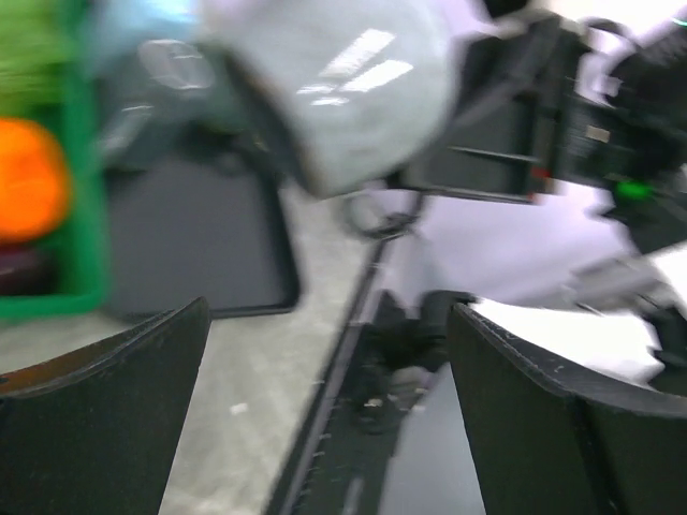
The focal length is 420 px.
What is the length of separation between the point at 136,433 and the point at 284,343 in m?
0.386

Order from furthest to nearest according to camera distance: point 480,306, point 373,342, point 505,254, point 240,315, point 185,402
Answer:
point 505,254 → point 373,342 → point 480,306 → point 240,315 → point 185,402

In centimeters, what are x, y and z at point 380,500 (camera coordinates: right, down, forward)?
(4.6, 28.9, 50.1)

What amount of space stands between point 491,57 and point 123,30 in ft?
1.047

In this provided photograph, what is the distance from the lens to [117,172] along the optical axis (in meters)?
0.403

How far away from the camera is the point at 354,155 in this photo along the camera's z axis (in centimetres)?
16.8

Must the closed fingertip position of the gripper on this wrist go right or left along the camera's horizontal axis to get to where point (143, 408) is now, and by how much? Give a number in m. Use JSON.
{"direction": "left", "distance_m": 0.043}

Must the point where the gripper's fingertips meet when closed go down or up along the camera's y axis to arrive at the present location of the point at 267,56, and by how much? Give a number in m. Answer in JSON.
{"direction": "up", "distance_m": 0.089}

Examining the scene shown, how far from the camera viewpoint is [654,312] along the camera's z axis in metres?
0.471

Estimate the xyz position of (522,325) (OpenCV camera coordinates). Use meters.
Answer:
(0.205, 0.074, 0.477)

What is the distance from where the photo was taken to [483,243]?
2.569 feet

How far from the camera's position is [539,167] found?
22.9 cm

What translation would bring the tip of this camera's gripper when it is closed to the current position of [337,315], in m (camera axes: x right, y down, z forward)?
(0.000, 0.057, 0.417)

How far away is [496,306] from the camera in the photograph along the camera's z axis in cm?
49.4

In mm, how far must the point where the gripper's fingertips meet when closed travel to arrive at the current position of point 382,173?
71

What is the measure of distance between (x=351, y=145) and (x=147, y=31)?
311 millimetres

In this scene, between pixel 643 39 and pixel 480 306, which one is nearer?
pixel 643 39

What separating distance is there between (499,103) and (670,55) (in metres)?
0.114

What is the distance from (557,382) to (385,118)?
120 millimetres

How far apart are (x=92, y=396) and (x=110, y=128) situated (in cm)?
32.8

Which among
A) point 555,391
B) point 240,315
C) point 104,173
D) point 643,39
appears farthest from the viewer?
point 240,315

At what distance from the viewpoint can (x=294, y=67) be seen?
5.81 inches

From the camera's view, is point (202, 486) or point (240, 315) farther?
point (240, 315)

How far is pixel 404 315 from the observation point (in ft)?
2.190

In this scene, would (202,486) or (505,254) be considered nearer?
(202,486)

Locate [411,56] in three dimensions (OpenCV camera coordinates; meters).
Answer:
(0.027, -0.079, 0.161)

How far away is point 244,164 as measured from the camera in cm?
53.5
